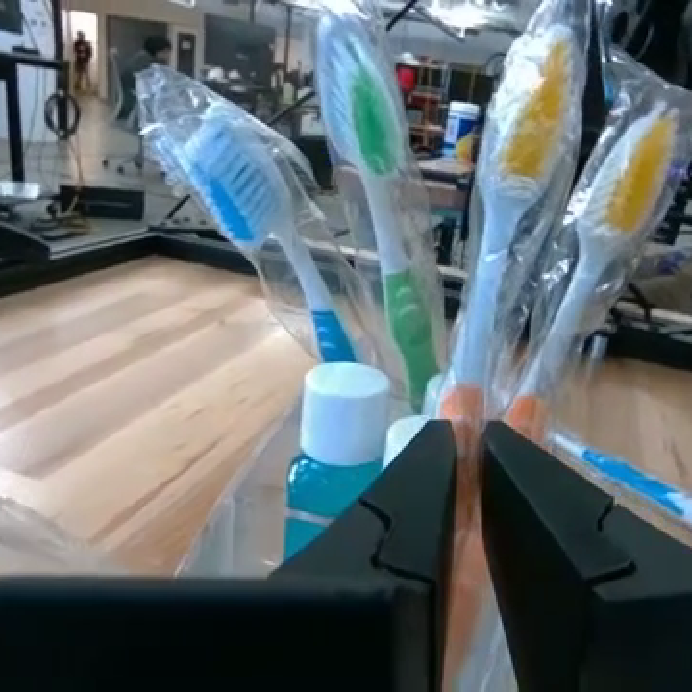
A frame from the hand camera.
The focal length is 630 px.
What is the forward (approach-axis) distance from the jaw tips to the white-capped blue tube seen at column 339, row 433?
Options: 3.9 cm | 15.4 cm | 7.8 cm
3.9 cm

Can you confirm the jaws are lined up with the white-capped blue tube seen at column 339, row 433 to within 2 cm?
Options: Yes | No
No

